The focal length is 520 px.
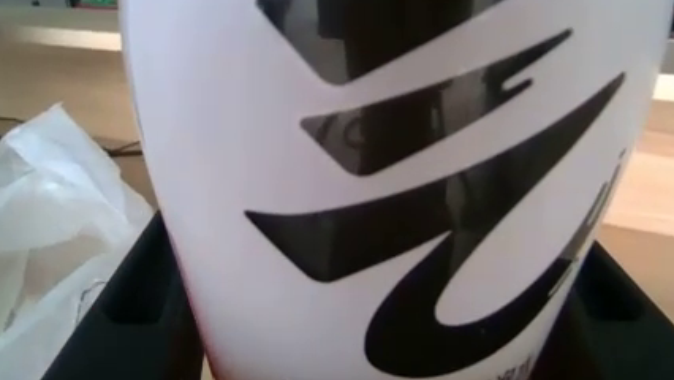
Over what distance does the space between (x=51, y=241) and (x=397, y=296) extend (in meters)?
0.381

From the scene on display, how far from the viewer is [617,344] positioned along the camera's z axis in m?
0.076

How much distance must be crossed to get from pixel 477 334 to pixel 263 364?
0.030 metres

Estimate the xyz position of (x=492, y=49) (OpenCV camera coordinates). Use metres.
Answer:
(0.015, -0.014, 0.051)

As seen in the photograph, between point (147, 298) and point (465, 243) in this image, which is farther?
point (147, 298)

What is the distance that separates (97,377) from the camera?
6.8cm

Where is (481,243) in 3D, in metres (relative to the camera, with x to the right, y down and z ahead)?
(0.017, 0.006, 0.062)

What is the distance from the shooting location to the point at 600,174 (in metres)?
0.063

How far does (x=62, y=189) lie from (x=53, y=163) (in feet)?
0.062

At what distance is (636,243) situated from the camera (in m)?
0.478

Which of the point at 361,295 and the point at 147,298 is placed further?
the point at 147,298

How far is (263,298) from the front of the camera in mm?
67

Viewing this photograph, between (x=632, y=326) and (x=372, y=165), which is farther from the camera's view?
(x=632, y=326)

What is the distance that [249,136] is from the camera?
0.182 ft

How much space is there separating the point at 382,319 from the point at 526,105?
31 millimetres

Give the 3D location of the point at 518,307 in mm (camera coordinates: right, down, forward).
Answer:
(24, 16, 69)

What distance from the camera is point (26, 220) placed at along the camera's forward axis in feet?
1.260

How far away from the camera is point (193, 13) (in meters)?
0.051

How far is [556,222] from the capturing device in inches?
2.50
